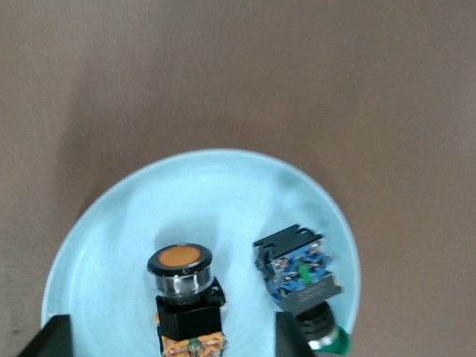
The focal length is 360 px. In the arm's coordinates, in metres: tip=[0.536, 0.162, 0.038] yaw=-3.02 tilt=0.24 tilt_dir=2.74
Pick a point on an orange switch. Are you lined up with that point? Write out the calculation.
Orange switch: pixel (183, 309)
Where the gripper would land: (170, 301)
Gap right in the picture: about 0.006 m
Gap up in the picture: about -0.005 m
Picture right, in the arm's axes = (cos(yaw), sin(yaw)) = (cos(-3.02), sin(-3.02)) = (-0.993, -0.121)
Picture up, in the arm's axes = (-sin(yaw), cos(yaw)) = (0.121, -0.993)
Move = gap right * picture right + gap up * picture up = 0.006 * (-0.993, -0.121) + (-0.005) * (0.121, -0.993) = (-0.007, 0.004) m
New position = tip + move = (0.536, 0.162) + (-0.007, 0.004) = (0.529, 0.166) m
Distance to move = sqrt((-0.007)^2 + 0.004^2) = 0.008 m
Lined up (within 0.02 m)? 0.008 < 0.02, so yes
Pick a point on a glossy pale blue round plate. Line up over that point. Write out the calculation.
Glossy pale blue round plate: pixel (131, 238)
Where the gripper would land: (170, 301)
Gap right in the picture: about -0.018 m
Gap up in the picture: about 0.025 m
Picture right, in the arm's axes = (cos(yaw), sin(yaw)) = (cos(-3.02), sin(-3.02)) = (-0.993, -0.121)
Picture up, in the arm's axes = (-sin(yaw), cos(yaw)) = (0.121, -0.993)
Move = gap right * picture right + gap up * picture up = -0.018 * (-0.993, -0.121) + 0.025 * (0.121, -0.993) = (0.021, -0.023) m
New position = tip + move = (0.536, 0.162) + (0.021, -0.023) = (0.557, 0.139) m
Distance to move = sqrt(0.021^2 + (-0.023)^2) = 0.031 m
Lined up before moving (within 0.02 m)? 0.031 >= 0.02, so no
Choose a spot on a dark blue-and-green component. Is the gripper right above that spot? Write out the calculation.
Dark blue-and-green component: pixel (300, 272)
Where the gripper would land: (170, 301)
Gap right in the picture: about 0.072 m
Gap up in the picture: about 0.006 m
Picture right, in the arm's axes = (cos(yaw), sin(yaw)) = (cos(-3.02), sin(-3.02)) = (-0.993, -0.121)
Picture up, in the arm's axes = (-sin(yaw), cos(yaw)) = (0.121, -0.993)
Move = gap right * picture right + gap up * picture up = 0.072 * (-0.993, -0.121) + 0.006 * (0.121, -0.993) = (-0.071, -0.015) m
New position = tip + move = (0.536, 0.162) + (-0.071, -0.015) = (0.465, 0.147) m
Distance to move = sqrt((-0.071)^2 + (-0.015)^2) = 0.073 m
Lined up (within 0.02 m)? 0.073 >= 0.02, so no
